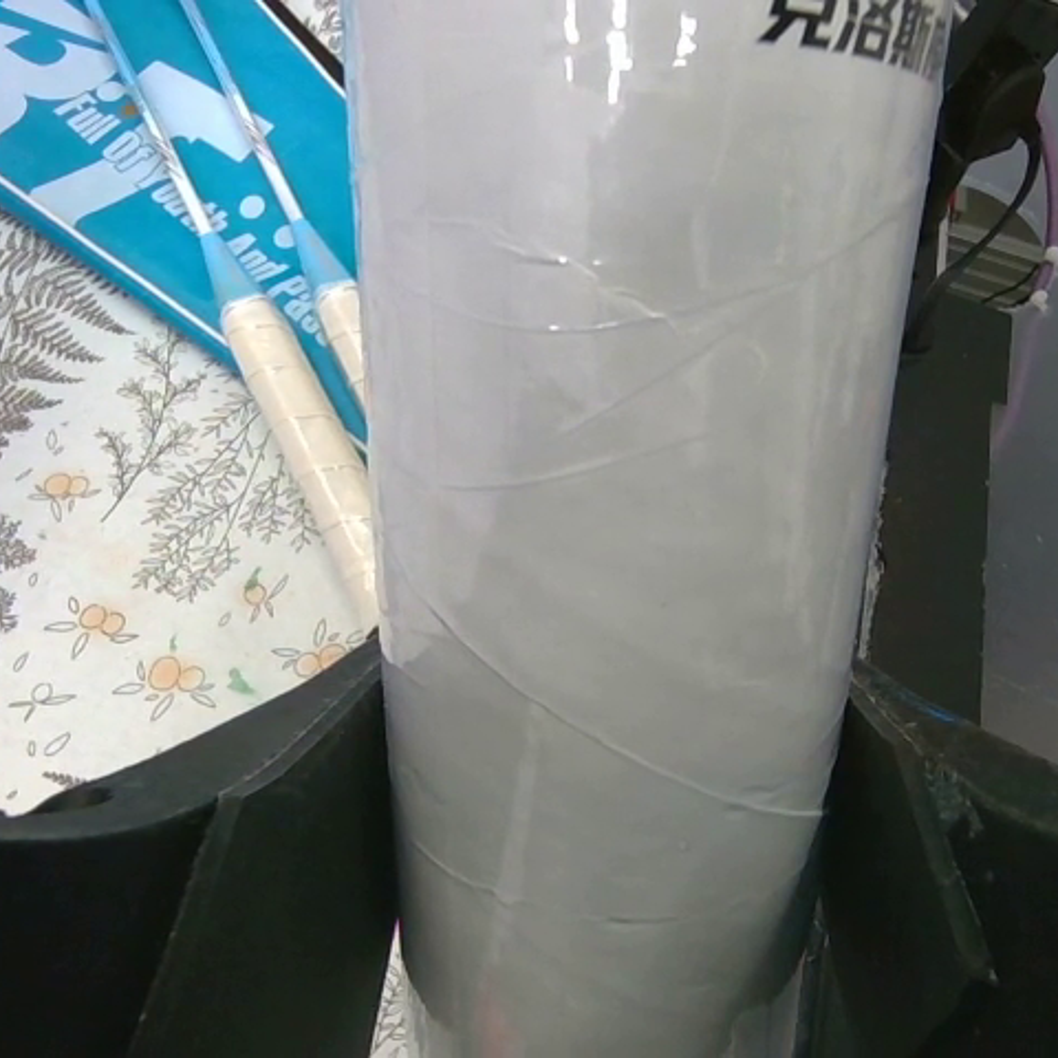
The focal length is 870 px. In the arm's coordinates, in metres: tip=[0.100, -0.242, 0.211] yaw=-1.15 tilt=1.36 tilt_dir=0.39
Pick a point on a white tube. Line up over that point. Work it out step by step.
White tube: at (644, 208)
Spot straight below the gripper: (611, 641)
Offset right in the image ≈ -0.012 m, ignoring height (the point only appears right of the landing spot because of the viewpoint)
Offset up in the image ≈ 0.002 m
Image right, in the arm's axes = (cos(yaw), sin(yaw)) = (cos(-1.15), sin(-1.15)) = (0.408, -0.913)
Image up, in the arm's axes = (-sin(yaw), cos(yaw)) = (0.913, 0.408)
Move = offset right × image right + offset up × image up = -0.012 × (0.408, -0.913) + 0.002 × (0.913, 0.408) = (-0.003, 0.012) m
Target = tip + move = (0.100, -0.242) + (-0.003, 0.012) = (0.097, -0.230) m
Length of the move = √((-0.003)² + 0.012²) = 0.012 m
Lined up before the move (within 0.02 m)? 0.012 < 0.02, so yes
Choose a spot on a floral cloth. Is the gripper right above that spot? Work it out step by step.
Floral cloth: at (135, 585)
Spot straight below the gripper: (611, 641)
Offset right in the image ≈ -0.157 m
Offset up in the image ≈ 0.083 m
Image right, in the arm's axes = (cos(yaw), sin(yaw)) = (cos(-1.15), sin(-1.15)) = (0.408, -0.913)
Image up, in the arm's axes = (-sin(yaw), cos(yaw)) = (0.913, 0.408)
Move = offset right × image right + offset up × image up = -0.157 × (0.408, -0.913) + 0.083 × (0.913, 0.408) = (0.012, 0.177) m
Target = tip + move = (0.100, -0.242) + (0.012, 0.177) = (0.112, -0.065) m
Length of the move = √(0.012² + 0.177²) = 0.177 m
Lined up (within 0.02 m)? 0.177 ≥ 0.02, so no
